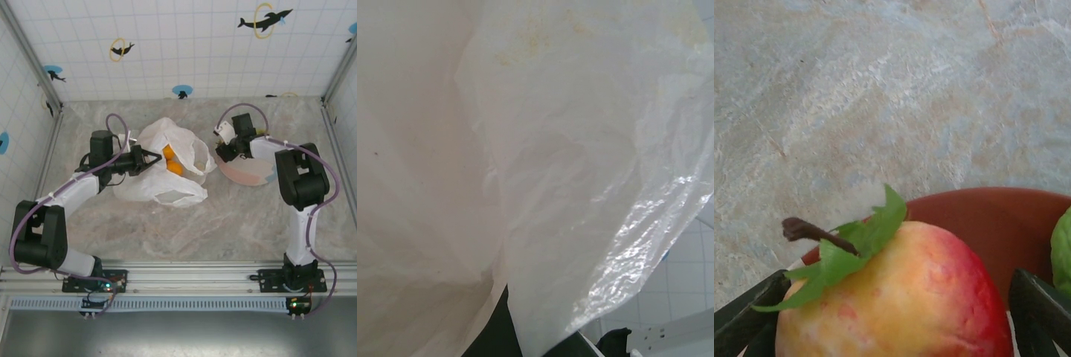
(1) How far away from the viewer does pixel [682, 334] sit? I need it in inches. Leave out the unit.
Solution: 16.9
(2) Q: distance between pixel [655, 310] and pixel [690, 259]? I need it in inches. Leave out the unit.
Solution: 6.7
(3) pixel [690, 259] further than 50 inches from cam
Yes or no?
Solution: no
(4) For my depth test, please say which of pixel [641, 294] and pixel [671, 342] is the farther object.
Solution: pixel [641, 294]
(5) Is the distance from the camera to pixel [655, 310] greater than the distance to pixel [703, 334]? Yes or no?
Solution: yes
